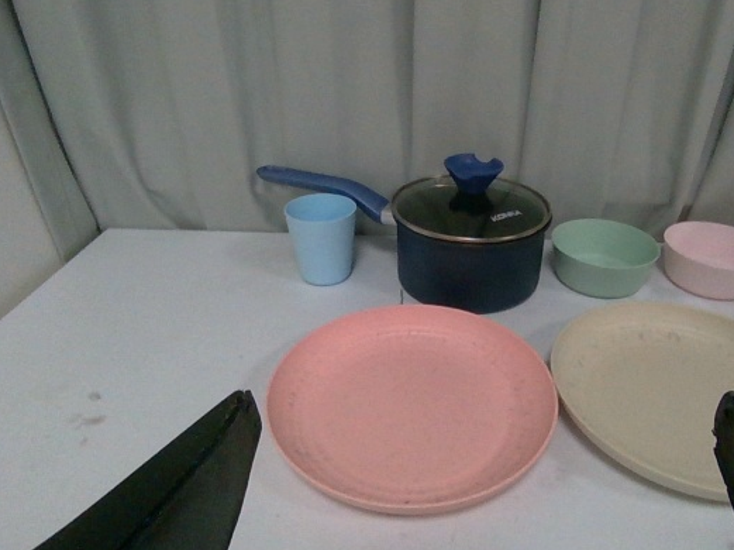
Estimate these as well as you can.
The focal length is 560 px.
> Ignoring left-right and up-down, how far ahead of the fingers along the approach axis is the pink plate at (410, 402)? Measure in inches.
That'd be 11.0 inches.
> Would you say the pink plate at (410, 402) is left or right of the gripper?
Should be left.
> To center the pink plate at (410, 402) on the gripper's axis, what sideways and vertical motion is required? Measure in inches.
Move the gripper 0.8 inches to the left and 10.1 inches down.
